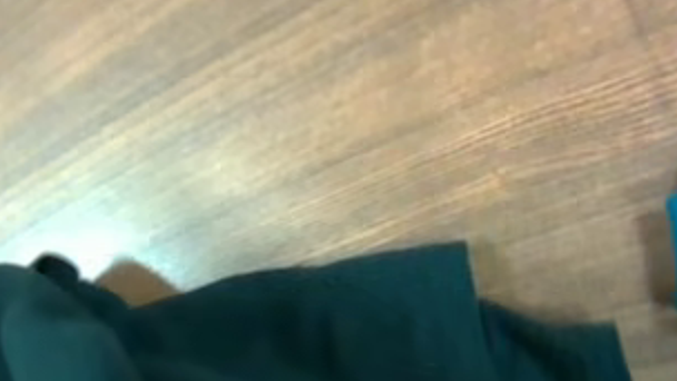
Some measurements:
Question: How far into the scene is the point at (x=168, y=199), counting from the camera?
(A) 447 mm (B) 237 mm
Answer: A

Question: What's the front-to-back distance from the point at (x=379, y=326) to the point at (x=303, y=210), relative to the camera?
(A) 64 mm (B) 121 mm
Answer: A

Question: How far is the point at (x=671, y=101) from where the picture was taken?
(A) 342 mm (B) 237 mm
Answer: A

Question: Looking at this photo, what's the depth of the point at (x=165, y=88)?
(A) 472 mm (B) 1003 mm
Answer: A

